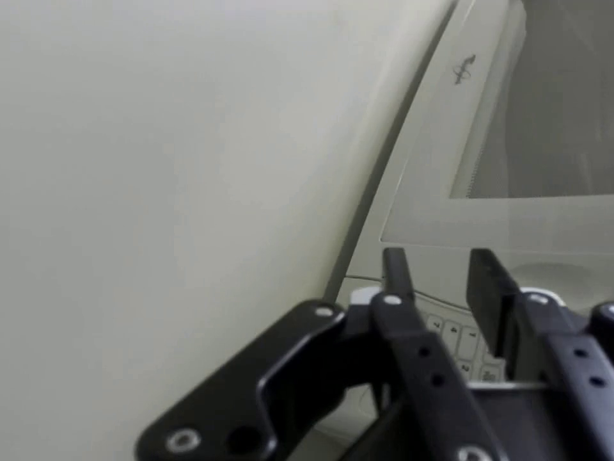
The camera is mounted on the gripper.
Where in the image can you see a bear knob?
not found

At which pixel can you see a pale keypad, and how far away, in inches?
x=455, y=333, 10.6 inches

Please estimate how far the surface at x=102, y=62 lies from the surface at x=36, y=390. Give it in inches. Leave out the unit.
5.9

Quick one: depth of the surface at x=85, y=139? Give it in inches. Leave out the unit.
8.8

